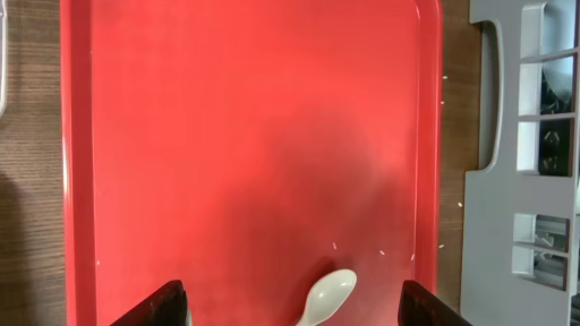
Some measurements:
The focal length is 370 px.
Does the TCP fall short of the spoon located at (313,316) after 100 mm along its heading? Answer yes or no.
Yes.

Which way should the end effector shift to line up with the spoon located at (313,316), left or right?
right

Which direction, up or down in its own view, must the hand go to point right at the spoon located at (313,316)?
down

